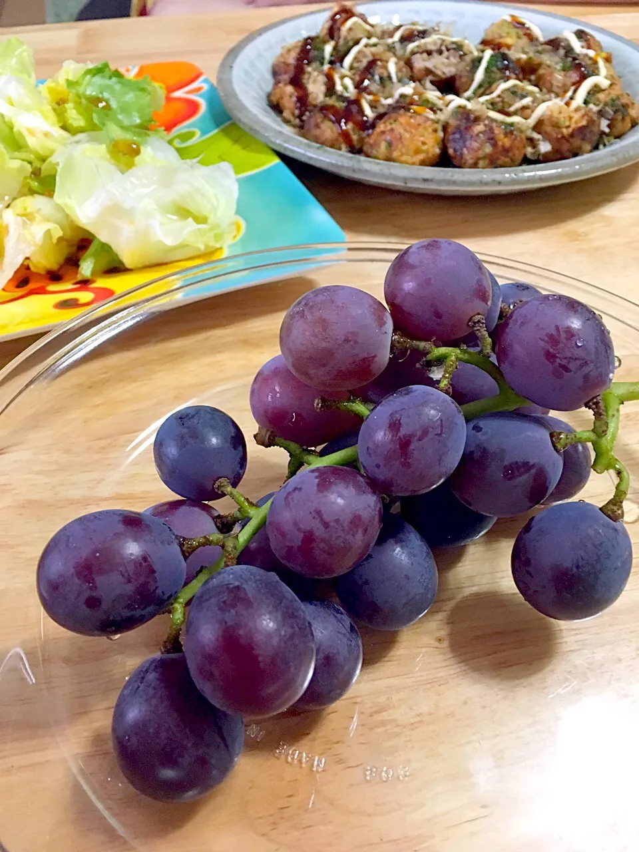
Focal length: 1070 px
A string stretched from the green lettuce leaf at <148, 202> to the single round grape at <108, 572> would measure 17cm.
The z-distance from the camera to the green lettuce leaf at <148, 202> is 35cm.
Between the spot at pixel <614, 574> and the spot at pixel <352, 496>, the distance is 6cm.
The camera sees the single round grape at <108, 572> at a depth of 21cm.
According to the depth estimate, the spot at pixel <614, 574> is 23cm from the camera.
